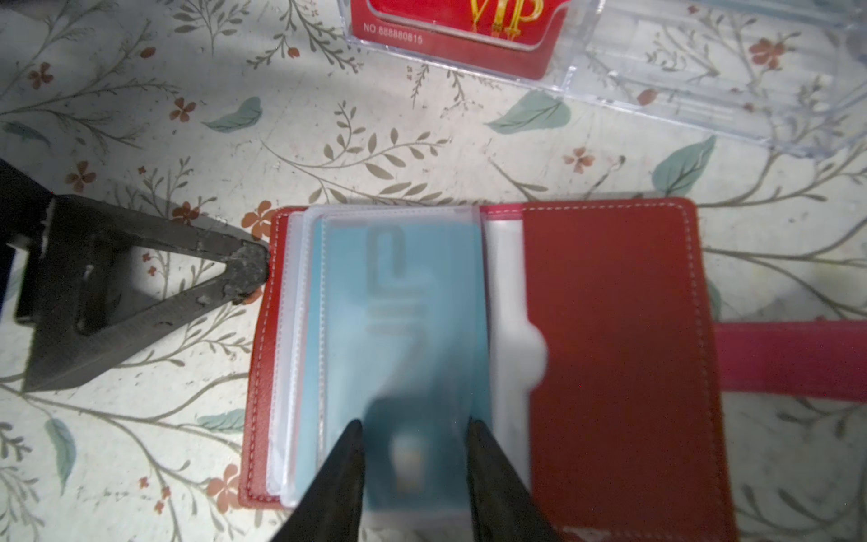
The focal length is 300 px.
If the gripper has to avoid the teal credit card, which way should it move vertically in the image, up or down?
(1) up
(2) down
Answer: (2) down
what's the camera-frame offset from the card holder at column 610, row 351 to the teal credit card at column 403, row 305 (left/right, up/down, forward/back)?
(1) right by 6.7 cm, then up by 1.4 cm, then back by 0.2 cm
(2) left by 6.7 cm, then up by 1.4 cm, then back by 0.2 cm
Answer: (2) left by 6.7 cm, then up by 1.4 cm, then back by 0.2 cm
